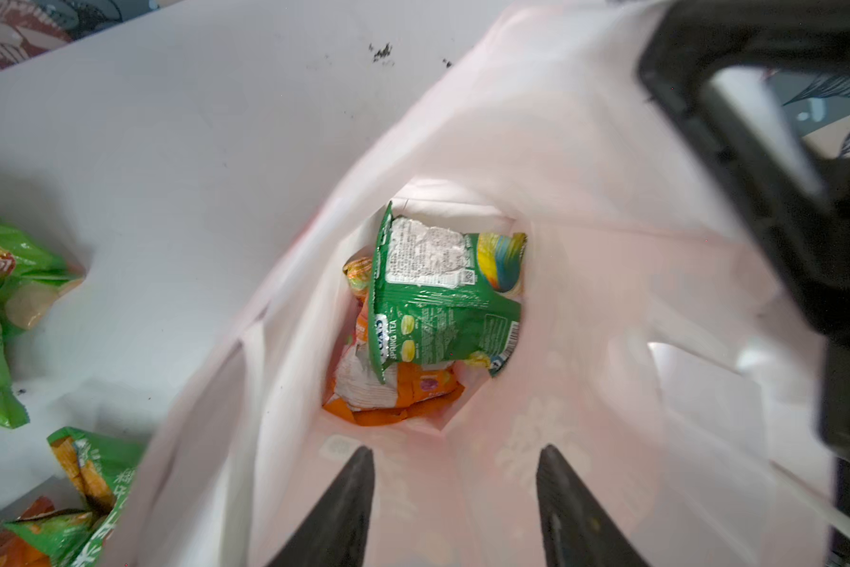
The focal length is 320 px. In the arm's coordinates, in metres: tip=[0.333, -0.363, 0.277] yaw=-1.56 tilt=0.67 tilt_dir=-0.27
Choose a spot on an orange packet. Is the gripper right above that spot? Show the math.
Orange packet: at (395, 402)
Going straight down, the gripper lands at: (402, 377)
Offset right in the picture ≈ -0.006 m
Offset up in the picture ≈ -0.021 m
Picture right, in the arm's axes = (cos(yaw), sin(yaw)) = (cos(-1.56), sin(-1.56)) = (0.011, -1.000)
Picture up, in the arm's axes = (-sin(yaw), cos(yaw)) = (1.000, 0.011)
Move = offset right · picture right + offset up · picture up = -0.006 · (0.011, -1.000) + (-0.021) · (1.000, 0.011) = (-0.021, 0.006) m
Goal = tip + move = (0.333, -0.363) + (-0.021, 0.006) = (0.312, -0.357) m
Length of the move = √((-0.021)² + 0.006²) = 0.022 m
Lined up (within 0.02 m)? 0.022 ≥ 0.02, so no
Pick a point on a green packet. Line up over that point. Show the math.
Green packet: at (445, 306)
Going straight down, the gripper lands at: (402, 377)
Offset right in the picture ≈ 0.035 m
Offset up in the picture ≈ 0.060 m
Picture right, in the arm's axes = (cos(yaw), sin(yaw)) = (cos(-1.56), sin(-1.56)) = (0.011, -1.000)
Picture up, in the arm's axes = (-sin(yaw), cos(yaw)) = (1.000, 0.011)
Move = offset right · picture right + offset up · picture up = 0.035 · (0.011, -1.000) + 0.060 · (1.000, 0.011) = (0.060, -0.034) m
Goal = tip + move = (0.333, -0.363) + (0.060, -0.034) = (0.393, -0.397) m
Length of the move = √(0.060² + (-0.034)²) = 0.069 m
Lined up before moving (within 0.02 m)? 0.069 ≥ 0.02, so no
